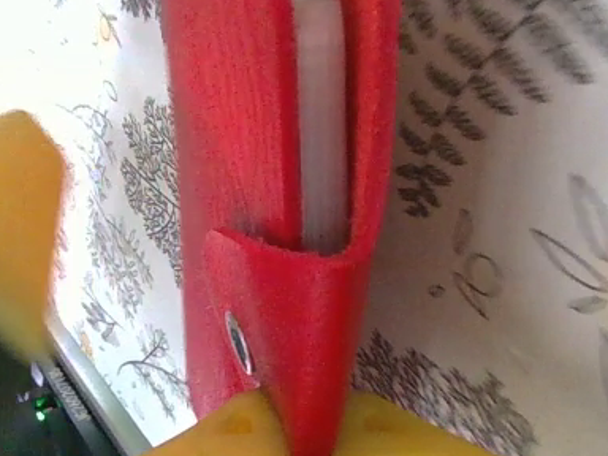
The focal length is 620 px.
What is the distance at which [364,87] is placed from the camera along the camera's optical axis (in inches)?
2.59

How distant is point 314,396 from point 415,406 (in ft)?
0.138

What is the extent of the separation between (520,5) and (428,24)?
0.014 meters

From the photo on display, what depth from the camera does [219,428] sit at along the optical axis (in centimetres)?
8.1

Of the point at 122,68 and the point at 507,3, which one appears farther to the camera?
the point at 122,68

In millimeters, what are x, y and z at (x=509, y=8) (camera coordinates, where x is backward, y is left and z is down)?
(-73, -25, -26)

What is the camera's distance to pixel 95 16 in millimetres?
171

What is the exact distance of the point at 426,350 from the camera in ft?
0.331

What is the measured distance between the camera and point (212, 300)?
0.360 feet

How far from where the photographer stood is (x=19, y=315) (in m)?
0.089

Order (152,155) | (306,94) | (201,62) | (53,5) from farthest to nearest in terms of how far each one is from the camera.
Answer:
(53,5)
(152,155)
(201,62)
(306,94)

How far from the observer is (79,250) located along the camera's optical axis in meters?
0.242

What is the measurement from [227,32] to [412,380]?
0.211 feet

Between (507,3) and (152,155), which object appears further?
(152,155)

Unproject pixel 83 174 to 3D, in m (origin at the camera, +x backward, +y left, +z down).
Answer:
(-0.216, 0.078, -0.019)

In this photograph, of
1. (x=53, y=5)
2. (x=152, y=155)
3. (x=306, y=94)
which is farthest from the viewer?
(x=53, y=5)

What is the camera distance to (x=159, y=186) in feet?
0.547

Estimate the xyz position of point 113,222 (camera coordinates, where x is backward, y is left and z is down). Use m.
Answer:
(-0.203, 0.063, -0.002)

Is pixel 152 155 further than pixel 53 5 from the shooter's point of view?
No

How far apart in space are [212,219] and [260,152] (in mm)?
36

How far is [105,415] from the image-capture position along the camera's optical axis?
273mm

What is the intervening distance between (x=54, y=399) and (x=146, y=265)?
0.155 m

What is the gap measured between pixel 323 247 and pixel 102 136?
13.8cm
